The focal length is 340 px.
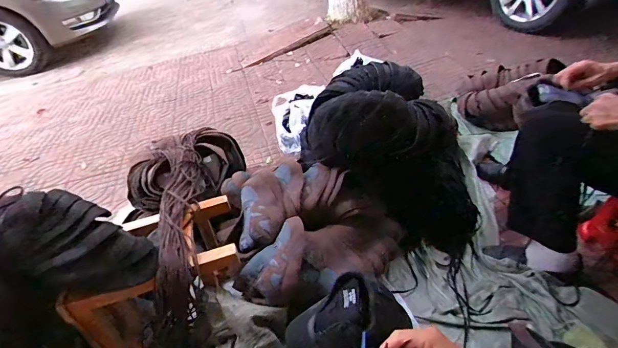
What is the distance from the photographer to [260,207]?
0.893m

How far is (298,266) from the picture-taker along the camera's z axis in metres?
0.791

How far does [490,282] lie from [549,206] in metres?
0.424

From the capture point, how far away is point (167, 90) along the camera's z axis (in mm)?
2343

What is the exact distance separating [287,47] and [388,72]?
1.493 meters

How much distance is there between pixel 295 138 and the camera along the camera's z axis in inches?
55.49

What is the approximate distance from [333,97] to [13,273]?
84.6 centimetres

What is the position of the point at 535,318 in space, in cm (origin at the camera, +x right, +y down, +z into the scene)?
(55.7, 35.5, 83.1)

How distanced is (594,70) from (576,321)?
57.7 centimetres

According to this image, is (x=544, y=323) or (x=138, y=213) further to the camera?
(x=138, y=213)

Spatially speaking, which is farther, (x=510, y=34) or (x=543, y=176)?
(x=510, y=34)

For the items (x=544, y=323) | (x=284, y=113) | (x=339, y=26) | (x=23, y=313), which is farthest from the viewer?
(x=339, y=26)

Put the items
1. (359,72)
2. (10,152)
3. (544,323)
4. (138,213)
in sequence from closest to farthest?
1. (544,323)
2. (359,72)
3. (138,213)
4. (10,152)

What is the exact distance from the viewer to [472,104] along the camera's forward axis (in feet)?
4.393

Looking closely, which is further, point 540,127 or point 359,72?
point 359,72

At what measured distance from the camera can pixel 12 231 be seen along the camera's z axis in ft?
2.210

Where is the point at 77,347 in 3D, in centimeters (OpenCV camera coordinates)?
(-54.1, 40.4, 78.8)

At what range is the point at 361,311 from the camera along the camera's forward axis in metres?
0.546

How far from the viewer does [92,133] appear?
193.0cm

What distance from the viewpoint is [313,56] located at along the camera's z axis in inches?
87.22

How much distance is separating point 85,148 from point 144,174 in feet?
3.455

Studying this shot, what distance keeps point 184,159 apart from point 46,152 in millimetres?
1287

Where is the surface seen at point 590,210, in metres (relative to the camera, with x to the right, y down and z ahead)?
(0.855, 0.110, 1.024)
